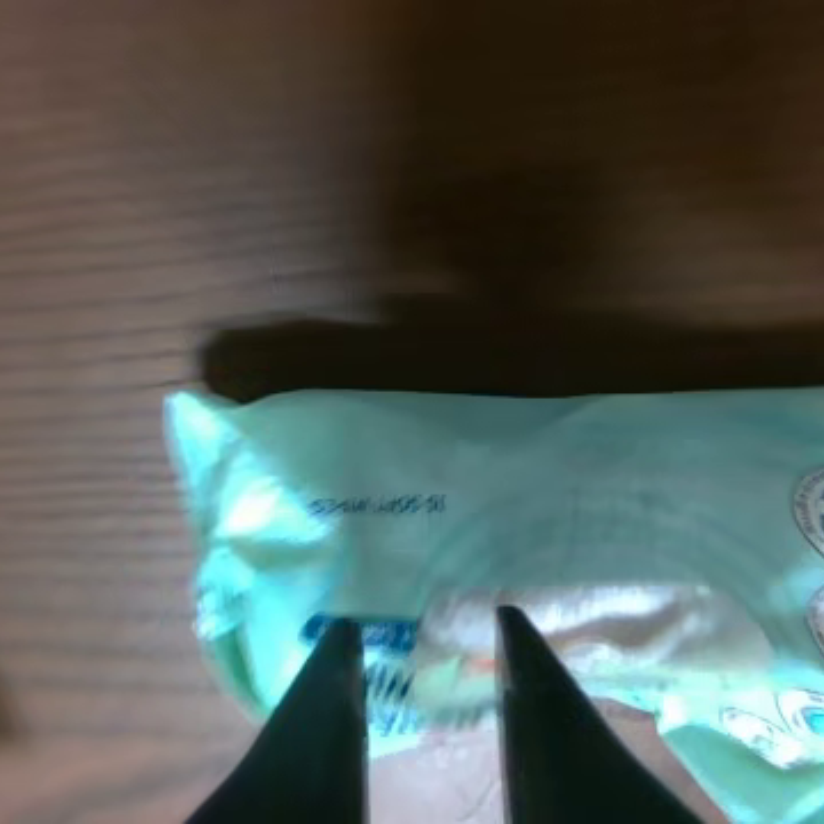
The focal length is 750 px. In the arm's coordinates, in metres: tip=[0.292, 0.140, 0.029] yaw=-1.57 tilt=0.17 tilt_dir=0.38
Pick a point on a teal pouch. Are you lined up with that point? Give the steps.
Teal pouch: pixel (708, 529)
Going straight down, the gripper lands at: (411, 658)
Gap right in the image ≈ 0.040 m
Gap up in the image ≈ 0.016 m
Image right, in the arm's axes = (cos(yaw), sin(yaw)) = (cos(-1.57), sin(-1.57)) = (0.001, -1.000)
Image up, in the arm's axes = (-sin(yaw), cos(yaw)) = (1.000, 0.001)
Move = gap right * image right + gap up * image up = 0.040 * (0.001, -1.000) + 0.016 * (1.000, 0.001) = (0.016, -0.040) m
Goal = tip + move = (0.292, 0.140) + (0.016, -0.040) = (0.308, 0.100) m
Distance to move = sqrt(0.016^2 + (-0.040)^2) = 0.043 m
Lined up (within 0.02 m)? 0.043 >= 0.02, so no
